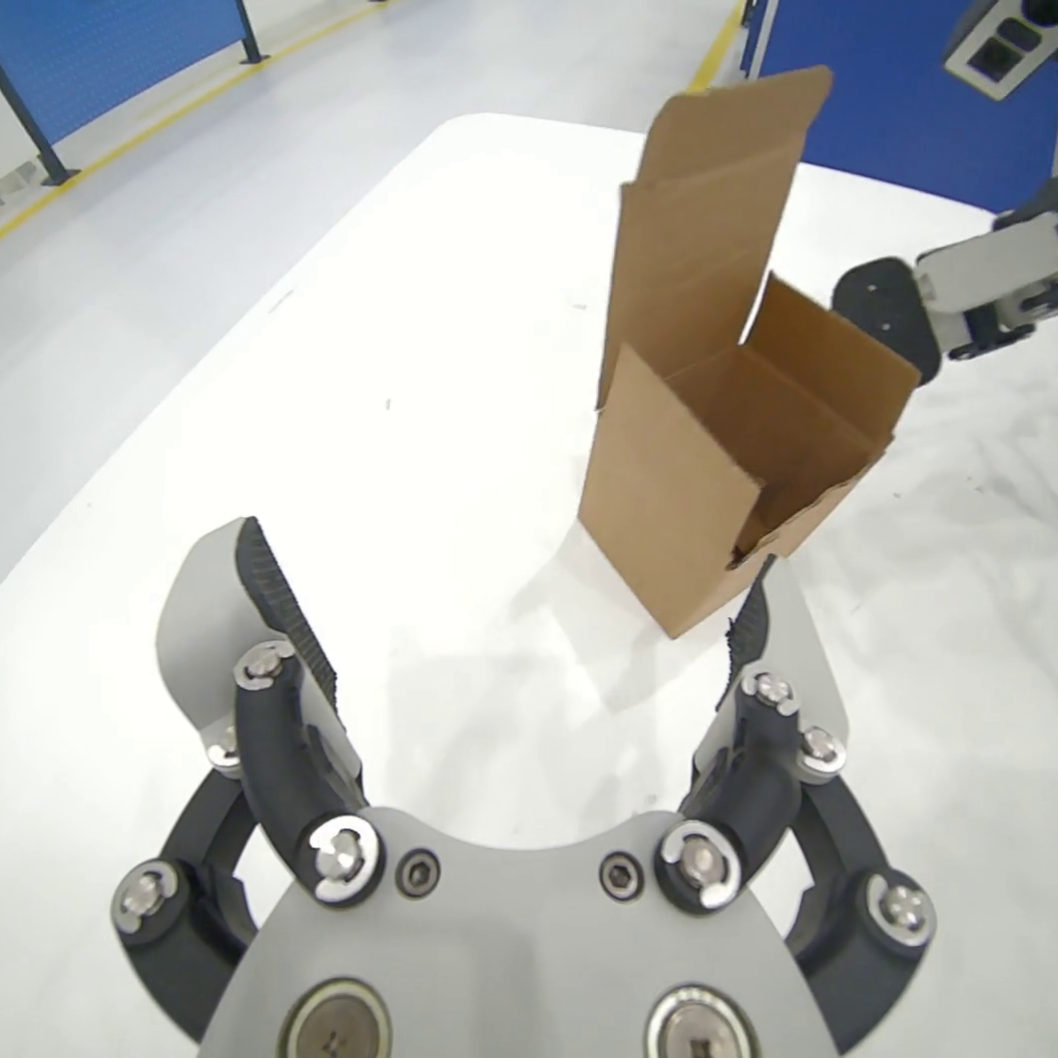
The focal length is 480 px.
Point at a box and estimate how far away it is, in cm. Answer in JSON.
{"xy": [817, 395], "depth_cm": 19.6}
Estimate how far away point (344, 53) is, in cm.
250.3
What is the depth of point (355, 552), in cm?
25.5
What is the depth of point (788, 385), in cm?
20.4
